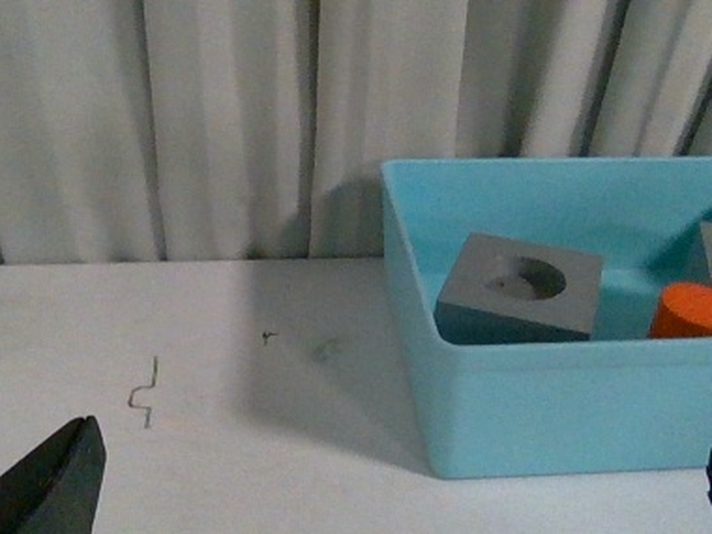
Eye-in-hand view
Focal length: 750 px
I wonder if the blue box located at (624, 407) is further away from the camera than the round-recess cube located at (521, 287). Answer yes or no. no
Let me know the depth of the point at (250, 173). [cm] 59.0 centimetres
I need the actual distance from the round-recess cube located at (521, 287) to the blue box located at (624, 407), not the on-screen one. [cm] 10.3 centimetres
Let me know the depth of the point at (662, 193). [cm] 61.0 centimetres
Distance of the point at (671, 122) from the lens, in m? 0.605 metres
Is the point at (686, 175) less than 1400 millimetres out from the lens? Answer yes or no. yes
